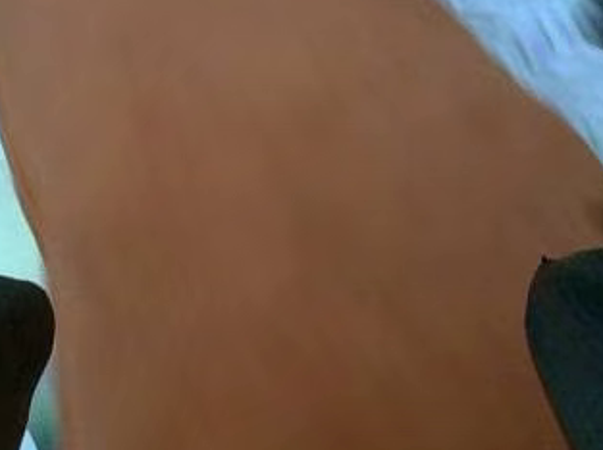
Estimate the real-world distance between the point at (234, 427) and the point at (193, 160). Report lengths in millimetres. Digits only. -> 114
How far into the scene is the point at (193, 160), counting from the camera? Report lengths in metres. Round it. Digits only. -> 0.31
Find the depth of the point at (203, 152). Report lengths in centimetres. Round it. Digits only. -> 31
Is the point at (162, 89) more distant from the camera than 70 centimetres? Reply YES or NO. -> NO
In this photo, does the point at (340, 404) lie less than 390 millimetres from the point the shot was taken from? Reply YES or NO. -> YES
